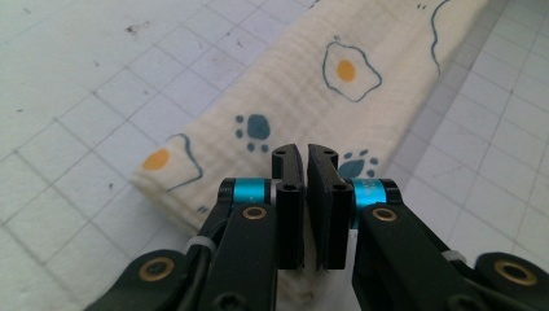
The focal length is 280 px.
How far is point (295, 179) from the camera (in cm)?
8.0
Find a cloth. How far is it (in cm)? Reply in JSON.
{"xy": [332, 91], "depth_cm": 12.8}
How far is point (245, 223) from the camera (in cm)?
6.6
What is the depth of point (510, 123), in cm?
14.3
